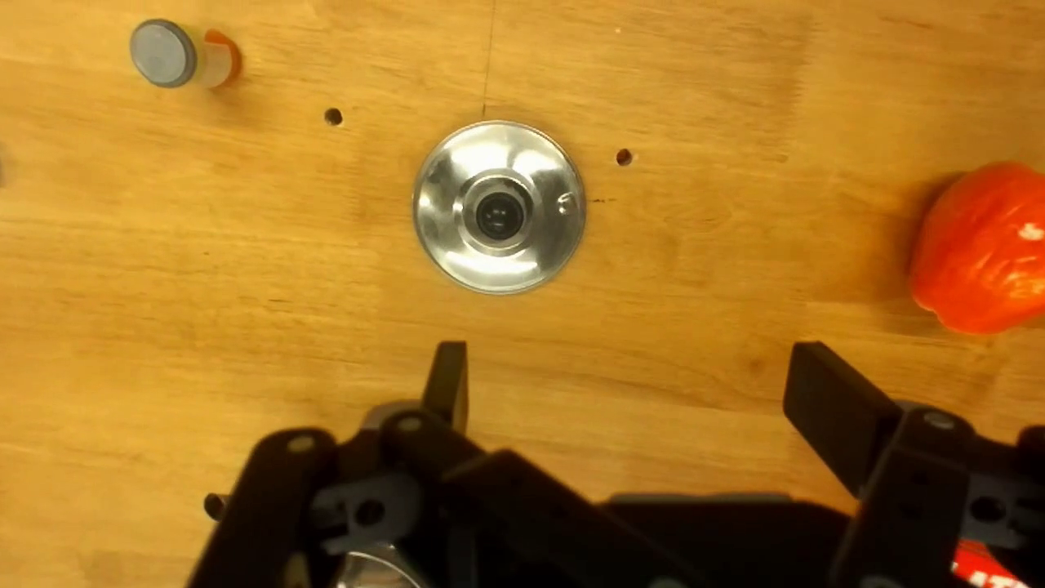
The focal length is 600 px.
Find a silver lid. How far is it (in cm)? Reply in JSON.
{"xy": [500, 214], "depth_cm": 30.8}
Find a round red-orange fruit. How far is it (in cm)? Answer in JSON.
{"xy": [984, 253], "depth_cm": 28.2}
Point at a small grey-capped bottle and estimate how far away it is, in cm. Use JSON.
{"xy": [175, 52], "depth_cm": 27.3}
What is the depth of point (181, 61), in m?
0.275
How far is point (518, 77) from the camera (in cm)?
31.3
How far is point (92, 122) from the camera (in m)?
0.322
